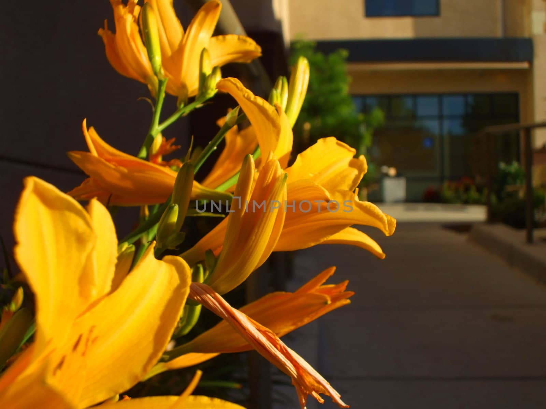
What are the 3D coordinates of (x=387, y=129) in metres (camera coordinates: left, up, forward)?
(-3.43, 2.24, 16.41)

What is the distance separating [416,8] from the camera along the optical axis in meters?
15.4

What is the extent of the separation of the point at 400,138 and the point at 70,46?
15866mm

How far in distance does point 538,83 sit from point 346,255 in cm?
1181

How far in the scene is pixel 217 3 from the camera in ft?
1.71

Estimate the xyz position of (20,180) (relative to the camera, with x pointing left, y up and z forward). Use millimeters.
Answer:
(543, 52, 1179)

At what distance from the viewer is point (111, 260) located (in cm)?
22

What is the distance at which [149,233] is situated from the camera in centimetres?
47

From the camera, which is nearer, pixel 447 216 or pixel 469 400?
pixel 469 400

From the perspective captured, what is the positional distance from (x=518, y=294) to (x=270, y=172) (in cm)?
416

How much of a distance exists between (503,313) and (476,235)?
10.8ft

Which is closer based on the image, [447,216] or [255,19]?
[255,19]

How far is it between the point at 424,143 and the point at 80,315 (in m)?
17.2

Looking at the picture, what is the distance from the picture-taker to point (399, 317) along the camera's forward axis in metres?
3.54

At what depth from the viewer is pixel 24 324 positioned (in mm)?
289

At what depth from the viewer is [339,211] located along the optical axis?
36cm

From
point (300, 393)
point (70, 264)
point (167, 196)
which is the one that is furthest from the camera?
point (167, 196)

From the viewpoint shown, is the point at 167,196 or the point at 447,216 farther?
the point at 447,216

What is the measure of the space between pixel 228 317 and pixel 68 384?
0.11 m

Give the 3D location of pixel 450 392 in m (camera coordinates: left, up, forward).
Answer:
(-0.77, -0.82, 2.39)

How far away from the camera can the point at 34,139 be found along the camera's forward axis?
46.9 inches

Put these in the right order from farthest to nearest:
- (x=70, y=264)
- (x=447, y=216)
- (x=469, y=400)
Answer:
1. (x=447, y=216)
2. (x=469, y=400)
3. (x=70, y=264)

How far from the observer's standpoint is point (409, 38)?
1462 cm
